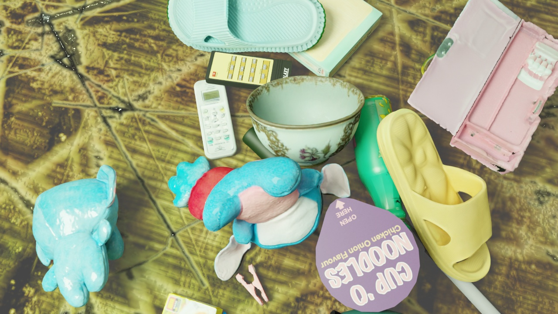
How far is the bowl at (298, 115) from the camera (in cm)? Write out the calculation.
Endpoints: (246, 104), (364, 104)
Physical size ~ 16.7 cm
Apparent size = 364 - 246 = 118 px
Focal length ~ 400 px
Depth = focal length * physical size / apparent size = 400 * 16.7 / 118 = 56.6 cm
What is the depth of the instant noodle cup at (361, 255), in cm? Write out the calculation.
Endpoints: (358, 200), (359, 311)
Physical size ~ 14.7 cm
Apparent size = sqrt((359 - 358)**2 + (311 - 200)**2) = 111 px
Depth = focal length * physical size / apparent size = 400 * 14.7 / 111 = 53.0 cm
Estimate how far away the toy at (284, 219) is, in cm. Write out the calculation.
Endpoints: (214, 261), (350, 190)
Physical size ~ 19.8 cm
Apparent size = sqrt((350 - 214)**2 + (261 - 190)**2) = 153 px
Depth = focal length * physical size / apparent size = 400 * 19.8 / 153 = 51.8 cm
